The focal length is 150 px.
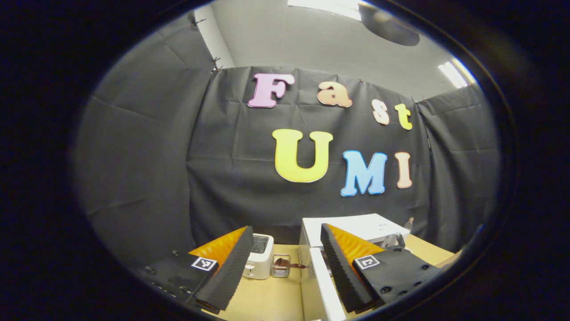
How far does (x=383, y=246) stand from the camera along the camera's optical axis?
38.1 centimetres

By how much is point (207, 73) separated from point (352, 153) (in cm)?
120.0

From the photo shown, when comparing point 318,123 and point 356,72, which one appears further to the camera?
point 356,72

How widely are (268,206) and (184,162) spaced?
0.541 metres

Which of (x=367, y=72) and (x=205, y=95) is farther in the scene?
(x=367, y=72)

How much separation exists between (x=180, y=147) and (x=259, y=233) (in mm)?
691

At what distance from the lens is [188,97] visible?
1.984 ft

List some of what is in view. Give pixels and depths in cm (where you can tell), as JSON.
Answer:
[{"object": "toaster", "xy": [258, 260], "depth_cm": 38.3}, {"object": "small rack", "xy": [281, 266], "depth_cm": 44.0}, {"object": "microwave oven", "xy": [356, 225], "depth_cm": 52.2}, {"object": "bench", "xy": [267, 298]}]

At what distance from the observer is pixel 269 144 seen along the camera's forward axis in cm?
78.4

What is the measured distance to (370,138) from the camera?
83.0cm

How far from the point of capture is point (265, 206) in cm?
72.5

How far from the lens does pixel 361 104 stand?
84.9cm

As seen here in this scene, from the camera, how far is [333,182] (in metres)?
0.789

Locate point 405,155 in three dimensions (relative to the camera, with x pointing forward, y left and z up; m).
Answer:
(0.830, -0.961, 0.072)

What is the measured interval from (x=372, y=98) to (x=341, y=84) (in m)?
0.289

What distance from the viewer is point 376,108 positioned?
2.828 ft

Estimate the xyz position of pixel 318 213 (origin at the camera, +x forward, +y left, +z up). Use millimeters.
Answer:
(756, -192, -325)
